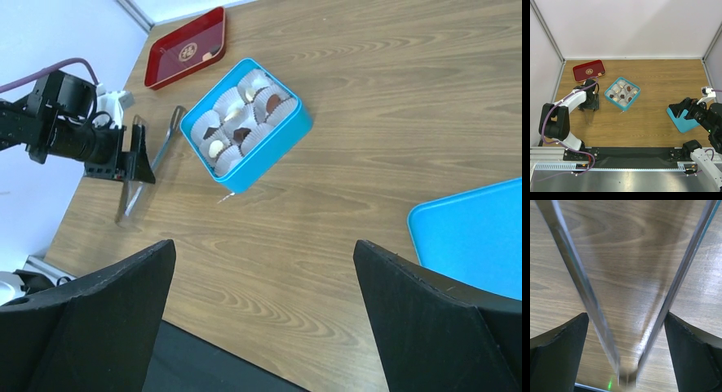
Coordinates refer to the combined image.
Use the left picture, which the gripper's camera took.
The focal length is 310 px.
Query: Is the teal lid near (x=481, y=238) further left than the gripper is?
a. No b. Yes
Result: a. No
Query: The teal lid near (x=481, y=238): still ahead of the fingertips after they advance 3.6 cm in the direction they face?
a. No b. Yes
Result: b. Yes
